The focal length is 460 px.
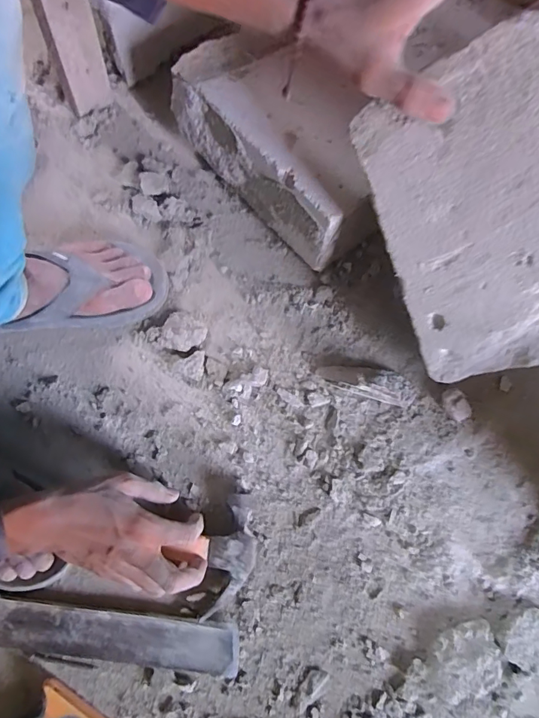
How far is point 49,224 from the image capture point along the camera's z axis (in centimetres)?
61.5

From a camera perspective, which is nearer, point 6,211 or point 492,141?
point 6,211

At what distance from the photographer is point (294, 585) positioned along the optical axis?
0.463m

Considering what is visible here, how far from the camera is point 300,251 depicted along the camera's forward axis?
0.579 meters

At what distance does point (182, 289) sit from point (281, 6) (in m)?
0.318

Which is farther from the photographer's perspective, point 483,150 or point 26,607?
point 26,607

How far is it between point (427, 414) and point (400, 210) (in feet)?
0.759

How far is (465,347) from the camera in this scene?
1.505 ft

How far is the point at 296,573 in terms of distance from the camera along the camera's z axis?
46.8 centimetres

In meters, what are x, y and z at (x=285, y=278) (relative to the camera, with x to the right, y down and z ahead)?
(0.019, -0.101, 0.592)

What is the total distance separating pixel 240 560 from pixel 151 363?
0.809ft

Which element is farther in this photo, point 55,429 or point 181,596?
point 55,429

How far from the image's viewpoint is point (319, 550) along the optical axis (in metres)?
0.477

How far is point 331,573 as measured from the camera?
1.541ft

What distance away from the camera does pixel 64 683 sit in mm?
412

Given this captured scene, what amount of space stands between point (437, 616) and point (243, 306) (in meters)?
0.403

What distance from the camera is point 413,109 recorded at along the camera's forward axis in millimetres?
324

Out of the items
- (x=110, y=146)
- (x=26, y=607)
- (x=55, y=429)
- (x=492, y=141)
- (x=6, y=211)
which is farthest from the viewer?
(x=110, y=146)

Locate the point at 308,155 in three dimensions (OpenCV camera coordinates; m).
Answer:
(0.041, -0.222, 0.520)

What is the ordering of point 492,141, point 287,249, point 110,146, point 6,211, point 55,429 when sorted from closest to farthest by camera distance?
1. point 6,211
2. point 492,141
3. point 55,429
4. point 287,249
5. point 110,146

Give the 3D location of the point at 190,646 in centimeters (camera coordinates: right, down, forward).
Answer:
(-7.8, 28.3, 42.6)

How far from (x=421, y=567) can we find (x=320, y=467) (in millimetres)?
144

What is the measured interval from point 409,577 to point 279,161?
18.20 inches
